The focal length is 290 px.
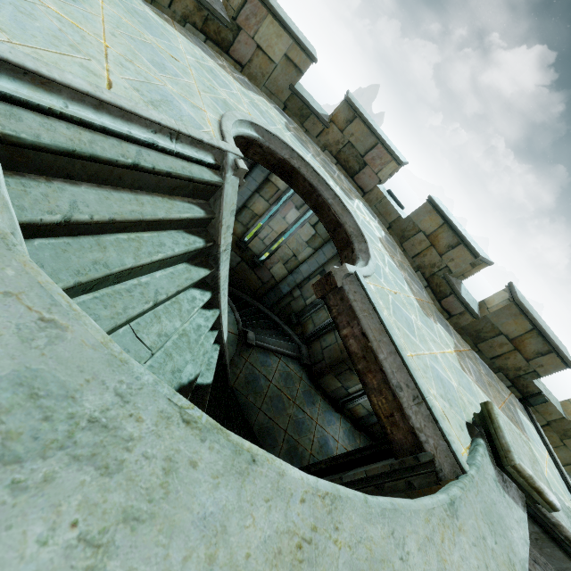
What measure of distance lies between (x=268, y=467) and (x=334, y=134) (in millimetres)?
8842

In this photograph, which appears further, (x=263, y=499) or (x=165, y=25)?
(x=165, y=25)

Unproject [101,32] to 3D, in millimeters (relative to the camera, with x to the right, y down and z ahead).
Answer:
(-2041, -2801, 3162)

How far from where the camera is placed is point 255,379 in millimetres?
7746

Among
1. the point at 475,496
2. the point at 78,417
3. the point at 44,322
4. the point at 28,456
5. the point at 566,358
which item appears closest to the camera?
the point at 28,456

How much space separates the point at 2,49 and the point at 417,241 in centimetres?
819

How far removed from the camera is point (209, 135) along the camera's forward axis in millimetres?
3324

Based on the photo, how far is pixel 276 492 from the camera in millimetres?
1382

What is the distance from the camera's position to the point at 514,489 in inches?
136

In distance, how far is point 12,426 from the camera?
91 cm

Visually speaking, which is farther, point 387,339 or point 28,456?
point 387,339

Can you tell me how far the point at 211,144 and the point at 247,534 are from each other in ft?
11.3

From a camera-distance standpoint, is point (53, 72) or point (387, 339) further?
point (387, 339)

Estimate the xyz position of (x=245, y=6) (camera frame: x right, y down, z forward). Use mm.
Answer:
(-832, -5840, 5980)

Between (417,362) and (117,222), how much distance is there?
404 cm

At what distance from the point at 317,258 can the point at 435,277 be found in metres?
3.83

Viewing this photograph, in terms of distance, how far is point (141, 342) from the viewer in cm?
284

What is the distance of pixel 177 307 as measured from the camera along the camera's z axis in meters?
3.37

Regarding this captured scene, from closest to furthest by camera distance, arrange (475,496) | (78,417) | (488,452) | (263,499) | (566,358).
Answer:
(78,417), (263,499), (475,496), (488,452), (566,358)

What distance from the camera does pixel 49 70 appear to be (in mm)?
2053

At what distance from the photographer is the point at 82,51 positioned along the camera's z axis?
2684 mm

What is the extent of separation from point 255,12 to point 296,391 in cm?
941

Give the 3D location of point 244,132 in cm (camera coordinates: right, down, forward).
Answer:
(-71, -269, 502)
